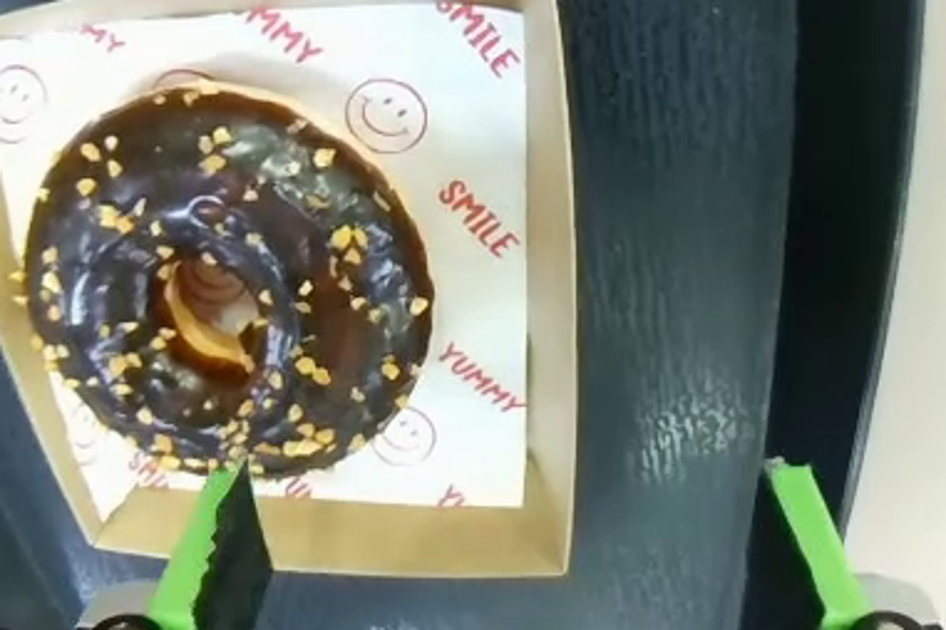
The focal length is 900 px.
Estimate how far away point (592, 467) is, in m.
0.240
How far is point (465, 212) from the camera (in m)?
0.190
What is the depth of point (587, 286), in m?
0.213
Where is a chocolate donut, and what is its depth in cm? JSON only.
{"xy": [202, 172], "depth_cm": 16.6}
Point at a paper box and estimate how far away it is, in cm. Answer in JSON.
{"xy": [445, 536], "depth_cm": 22.2}
